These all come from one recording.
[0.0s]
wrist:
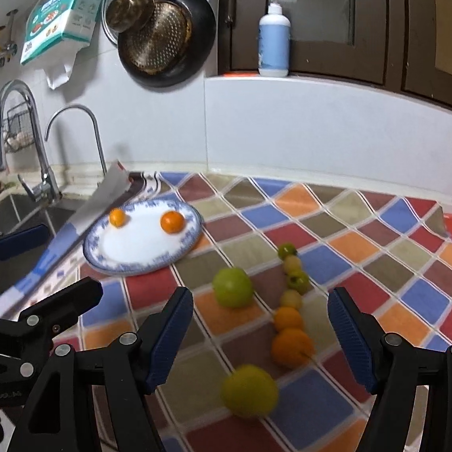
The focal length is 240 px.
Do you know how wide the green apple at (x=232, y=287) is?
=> 44 millimeters
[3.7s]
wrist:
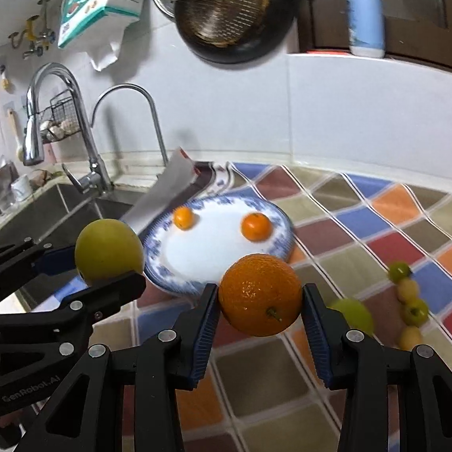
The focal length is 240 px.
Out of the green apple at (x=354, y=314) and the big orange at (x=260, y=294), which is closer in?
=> The big orange
